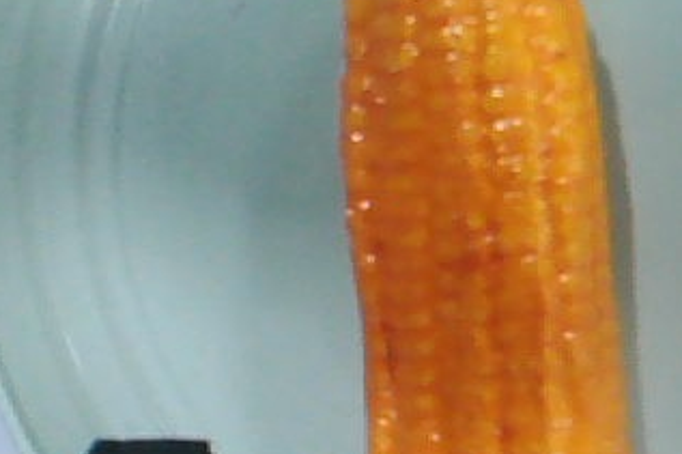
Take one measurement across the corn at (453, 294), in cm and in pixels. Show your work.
Real span: about 3.8 cm
Endpoints: (360, 302), (613, 283)
Span in pixels = sqrt((613 - 360)^2 + (302 - 283)^2) = 254 px
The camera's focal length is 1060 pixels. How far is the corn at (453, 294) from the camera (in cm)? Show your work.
Depth = focal length * real span / span in pixels = 1060 * 3.8 / 254 = 15.9 cm
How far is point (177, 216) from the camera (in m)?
0.203
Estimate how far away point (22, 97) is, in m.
0.195
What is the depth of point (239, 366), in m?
0.202
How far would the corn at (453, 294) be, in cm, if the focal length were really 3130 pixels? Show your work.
Depth = focal length * real span / span in pixels = 3130 * 3.8 / 254 = 46.8 cm
